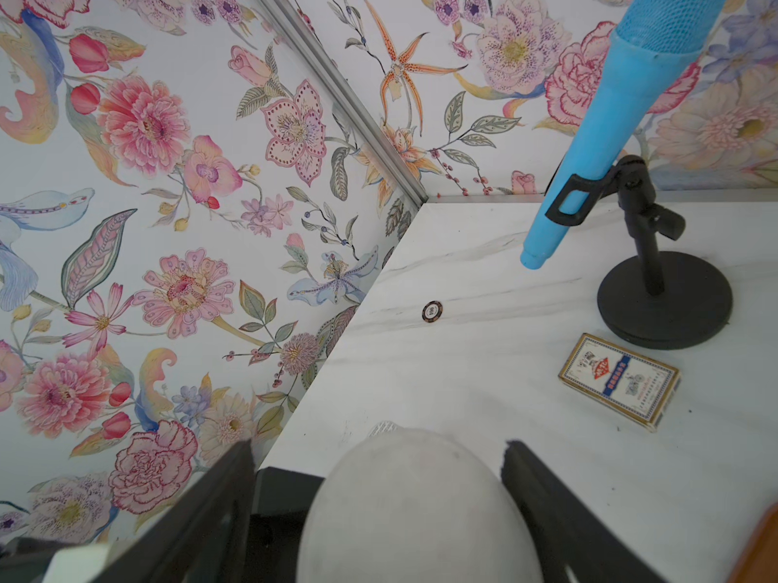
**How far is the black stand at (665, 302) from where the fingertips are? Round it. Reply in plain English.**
Something like 40 centimetres.

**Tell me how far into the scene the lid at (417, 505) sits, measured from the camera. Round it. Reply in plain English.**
7 centimetres, roughly.

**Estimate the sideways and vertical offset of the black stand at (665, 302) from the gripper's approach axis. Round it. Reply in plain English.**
Move 30 centimetres to the right and 9 centimetres down.

